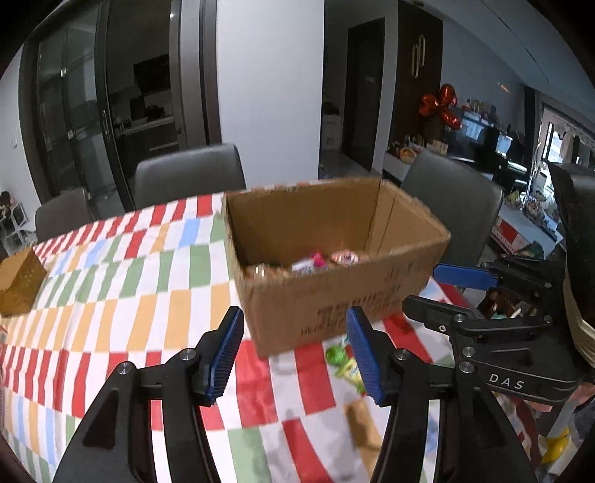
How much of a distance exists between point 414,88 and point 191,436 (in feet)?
9.28

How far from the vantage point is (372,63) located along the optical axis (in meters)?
1.98

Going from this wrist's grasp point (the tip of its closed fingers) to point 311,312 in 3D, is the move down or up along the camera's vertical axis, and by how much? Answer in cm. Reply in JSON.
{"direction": "down", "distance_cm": 2.2}

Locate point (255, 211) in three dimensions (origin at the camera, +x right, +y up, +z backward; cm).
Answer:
(-5.1, 5.3, -28.8)

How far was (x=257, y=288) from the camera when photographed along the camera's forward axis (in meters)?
0.17

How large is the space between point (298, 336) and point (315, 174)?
139.0cm

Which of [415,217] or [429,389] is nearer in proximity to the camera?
[429,389]

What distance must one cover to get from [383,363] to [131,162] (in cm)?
374.7

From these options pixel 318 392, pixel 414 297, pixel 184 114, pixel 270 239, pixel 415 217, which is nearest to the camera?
pixel 414 297

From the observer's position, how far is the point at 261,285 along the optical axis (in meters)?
0.17

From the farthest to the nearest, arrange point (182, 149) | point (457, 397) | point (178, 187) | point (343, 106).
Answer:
point (343, 106) → point (182, 149) → point (178, 187) → point (457, 397)

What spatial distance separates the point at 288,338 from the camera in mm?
240

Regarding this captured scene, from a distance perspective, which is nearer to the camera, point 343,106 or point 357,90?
point 357,90

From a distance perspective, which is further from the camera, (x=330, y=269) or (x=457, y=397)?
(x=330, y=269)

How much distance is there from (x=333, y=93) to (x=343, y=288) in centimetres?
388.6

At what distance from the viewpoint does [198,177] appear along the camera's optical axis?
2.162 ft

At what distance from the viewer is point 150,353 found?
25.3 cm

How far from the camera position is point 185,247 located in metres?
0.43

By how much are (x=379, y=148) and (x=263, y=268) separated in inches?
106.29

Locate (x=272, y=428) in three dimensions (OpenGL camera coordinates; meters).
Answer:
(-0.024, -0.195, -0.197)

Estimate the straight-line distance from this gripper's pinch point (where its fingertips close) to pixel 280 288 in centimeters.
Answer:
4.6

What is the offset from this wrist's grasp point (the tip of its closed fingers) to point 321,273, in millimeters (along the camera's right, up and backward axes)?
(21, 18, -46)

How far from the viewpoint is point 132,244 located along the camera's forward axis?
0.43 meters

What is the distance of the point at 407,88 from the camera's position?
175.2cm

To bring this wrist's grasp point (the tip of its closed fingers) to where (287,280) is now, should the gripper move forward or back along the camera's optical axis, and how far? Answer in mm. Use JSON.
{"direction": "forward", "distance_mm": 40}

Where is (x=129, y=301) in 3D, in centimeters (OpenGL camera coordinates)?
(-29.0, -8.5, -31.8)

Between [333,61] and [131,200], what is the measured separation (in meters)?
3.50
